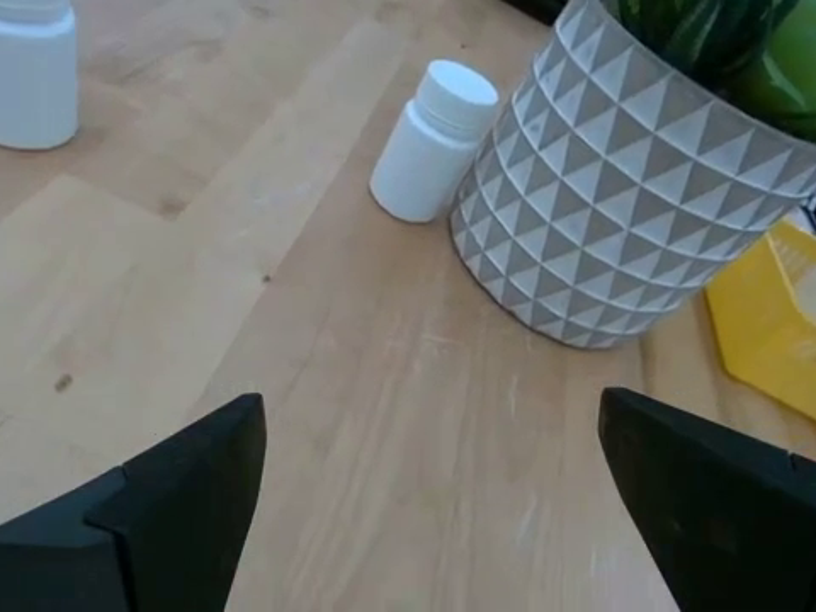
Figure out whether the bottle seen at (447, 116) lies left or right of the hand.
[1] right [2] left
[1] right
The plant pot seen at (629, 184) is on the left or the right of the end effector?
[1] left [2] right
[2] right
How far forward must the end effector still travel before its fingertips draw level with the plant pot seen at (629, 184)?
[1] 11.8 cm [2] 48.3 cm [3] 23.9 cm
[1] 11.8 cm
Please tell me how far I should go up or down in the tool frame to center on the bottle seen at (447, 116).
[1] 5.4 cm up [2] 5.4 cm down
[1] 5.4 cm up
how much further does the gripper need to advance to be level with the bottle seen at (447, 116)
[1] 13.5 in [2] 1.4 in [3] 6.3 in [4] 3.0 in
[3] 6.3 in
